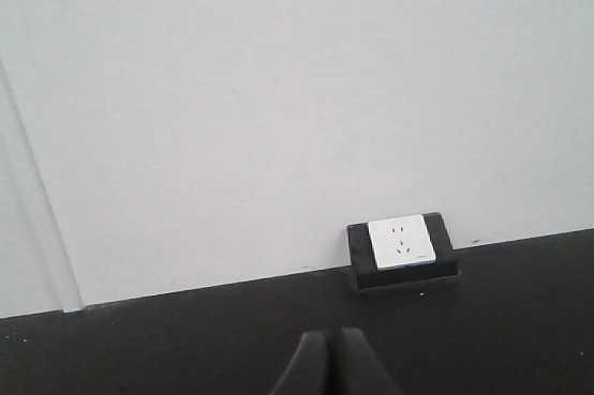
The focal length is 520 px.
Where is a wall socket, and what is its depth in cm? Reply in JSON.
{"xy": [401, 241], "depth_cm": 76.9}
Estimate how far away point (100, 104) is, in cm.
70.9
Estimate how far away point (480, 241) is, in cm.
84.0
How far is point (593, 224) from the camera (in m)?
0.846
